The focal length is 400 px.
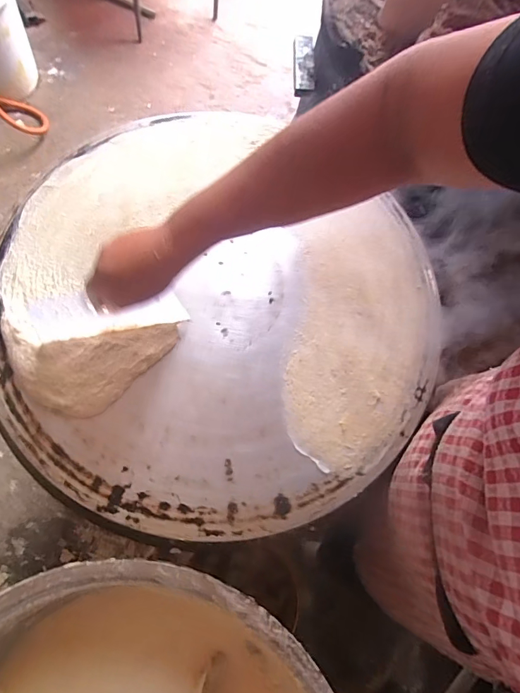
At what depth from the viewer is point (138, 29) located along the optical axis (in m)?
1.688

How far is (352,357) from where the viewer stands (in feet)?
1.810

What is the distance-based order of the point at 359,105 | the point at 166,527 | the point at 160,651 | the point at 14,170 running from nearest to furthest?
the point at 359,105
the point at 166,527
the point at 160,651
the point at 14,170

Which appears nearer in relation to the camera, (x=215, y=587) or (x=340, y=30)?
(x=215, y=587)

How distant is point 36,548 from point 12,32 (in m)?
1.645

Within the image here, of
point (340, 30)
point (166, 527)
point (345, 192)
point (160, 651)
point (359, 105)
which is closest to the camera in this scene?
point (359, 105)

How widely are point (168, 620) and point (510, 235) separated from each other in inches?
24.66

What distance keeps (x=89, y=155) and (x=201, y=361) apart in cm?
37.1

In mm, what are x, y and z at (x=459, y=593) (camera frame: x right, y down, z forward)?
(142, 181, 315)

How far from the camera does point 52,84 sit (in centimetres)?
152.0

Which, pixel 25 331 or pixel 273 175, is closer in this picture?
pixel 273 175

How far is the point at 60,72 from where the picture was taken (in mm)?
1553

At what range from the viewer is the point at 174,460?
0.471 metres

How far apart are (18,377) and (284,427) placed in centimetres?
33.6

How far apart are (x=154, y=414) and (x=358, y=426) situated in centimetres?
25.5

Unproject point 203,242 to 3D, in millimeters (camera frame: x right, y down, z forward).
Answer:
(-52, -88, 345)

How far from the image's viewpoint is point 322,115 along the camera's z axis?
0.305 m

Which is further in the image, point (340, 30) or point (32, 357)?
point (340, 30)

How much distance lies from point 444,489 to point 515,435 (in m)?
0.099

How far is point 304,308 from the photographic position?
1.826 feet

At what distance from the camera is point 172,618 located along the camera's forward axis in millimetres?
563

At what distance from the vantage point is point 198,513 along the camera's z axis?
18.22 inches

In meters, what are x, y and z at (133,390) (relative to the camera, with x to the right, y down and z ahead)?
(-0.161, 0.055, 0.481)
